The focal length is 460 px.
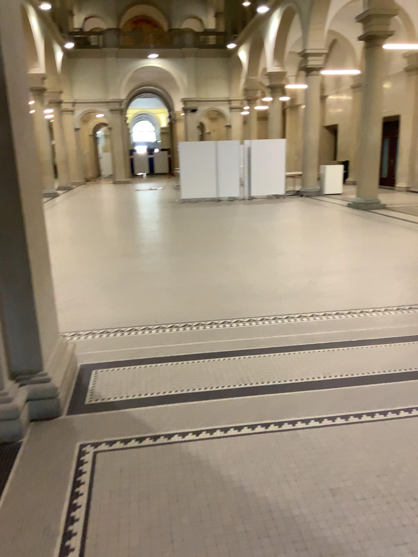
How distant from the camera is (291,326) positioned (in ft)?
13.7

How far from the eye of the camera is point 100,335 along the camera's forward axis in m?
4.05

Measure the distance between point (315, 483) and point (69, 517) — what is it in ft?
3.72

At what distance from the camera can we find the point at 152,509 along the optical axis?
205 cm

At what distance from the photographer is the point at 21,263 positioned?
8.90ft

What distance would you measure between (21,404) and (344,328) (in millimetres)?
2702

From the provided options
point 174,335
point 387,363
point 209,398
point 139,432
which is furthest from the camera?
point 174,335

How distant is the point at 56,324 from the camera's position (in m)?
3.87

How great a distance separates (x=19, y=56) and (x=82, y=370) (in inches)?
83.3

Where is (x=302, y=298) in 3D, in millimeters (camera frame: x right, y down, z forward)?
(977, 266, 4762)

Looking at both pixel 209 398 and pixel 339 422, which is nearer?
pixel 339 422

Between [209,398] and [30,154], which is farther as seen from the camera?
[209,398]

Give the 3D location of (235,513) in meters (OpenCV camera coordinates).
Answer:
(0.12, 1.05, 2.01)

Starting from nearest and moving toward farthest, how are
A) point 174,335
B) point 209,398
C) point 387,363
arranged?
1. point 209,398
2. point 387,363
3. point 174,335

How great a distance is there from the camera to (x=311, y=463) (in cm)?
233

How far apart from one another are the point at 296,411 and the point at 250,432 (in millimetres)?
362

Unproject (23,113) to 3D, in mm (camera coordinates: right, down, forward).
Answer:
(-1065, -921, 2664)

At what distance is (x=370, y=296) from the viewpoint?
473 cm

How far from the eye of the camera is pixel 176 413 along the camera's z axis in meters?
2.82

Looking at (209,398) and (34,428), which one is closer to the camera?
(34,428)

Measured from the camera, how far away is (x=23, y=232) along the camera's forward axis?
8.82ft

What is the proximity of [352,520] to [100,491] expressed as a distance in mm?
1143

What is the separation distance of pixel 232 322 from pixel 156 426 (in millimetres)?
1762
